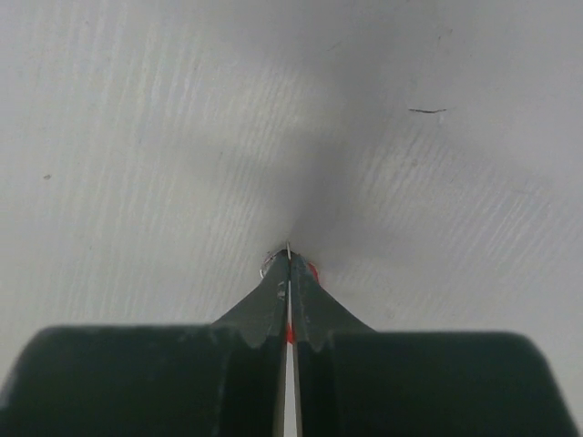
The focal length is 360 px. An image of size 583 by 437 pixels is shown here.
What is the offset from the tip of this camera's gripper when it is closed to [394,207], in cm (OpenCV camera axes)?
(4.5, -2.4, 0.0)

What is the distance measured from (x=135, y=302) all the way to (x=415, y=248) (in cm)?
13.6

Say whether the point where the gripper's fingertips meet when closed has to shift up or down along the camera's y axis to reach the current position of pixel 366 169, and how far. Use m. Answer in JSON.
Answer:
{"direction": "up", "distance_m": 0.040}

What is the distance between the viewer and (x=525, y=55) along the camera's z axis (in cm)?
12.8

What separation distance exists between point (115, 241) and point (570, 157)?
0.646ft

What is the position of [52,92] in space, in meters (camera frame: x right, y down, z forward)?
(-0.099, -0.054, 0.144)

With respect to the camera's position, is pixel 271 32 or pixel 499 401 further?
pixel 271 32

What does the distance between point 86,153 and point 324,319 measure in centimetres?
12.9

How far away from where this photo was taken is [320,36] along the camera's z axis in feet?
0.430

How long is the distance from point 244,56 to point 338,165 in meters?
0.055

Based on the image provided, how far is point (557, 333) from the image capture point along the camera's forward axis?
0.164 metres

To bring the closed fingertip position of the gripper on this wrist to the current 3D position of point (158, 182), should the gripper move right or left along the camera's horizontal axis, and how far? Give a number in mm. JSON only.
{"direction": "left", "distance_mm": 57}

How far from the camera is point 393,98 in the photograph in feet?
0.447

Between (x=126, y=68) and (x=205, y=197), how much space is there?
59 millimetres

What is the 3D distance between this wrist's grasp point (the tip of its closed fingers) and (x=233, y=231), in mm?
30

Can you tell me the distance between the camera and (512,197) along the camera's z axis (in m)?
0.145

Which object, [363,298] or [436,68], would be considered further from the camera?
[363,298]

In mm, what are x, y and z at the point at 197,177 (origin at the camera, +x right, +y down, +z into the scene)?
(-41, -20, 152)

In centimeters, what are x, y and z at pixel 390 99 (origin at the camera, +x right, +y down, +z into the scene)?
(3.8, -4.8, 13.6)

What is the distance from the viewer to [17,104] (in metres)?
0.147

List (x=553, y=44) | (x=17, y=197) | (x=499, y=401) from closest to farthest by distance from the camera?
(x=499, y=401) < (x=553, y=44) < (x=17, y=197)

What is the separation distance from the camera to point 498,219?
0.148m

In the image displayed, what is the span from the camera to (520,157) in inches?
5.51

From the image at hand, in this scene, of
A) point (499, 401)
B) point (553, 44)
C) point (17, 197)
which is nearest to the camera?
point (499, 401)

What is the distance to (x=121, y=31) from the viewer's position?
0.443ft

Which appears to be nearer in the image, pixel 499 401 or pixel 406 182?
pixel 499 401

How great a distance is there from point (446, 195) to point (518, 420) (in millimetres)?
130
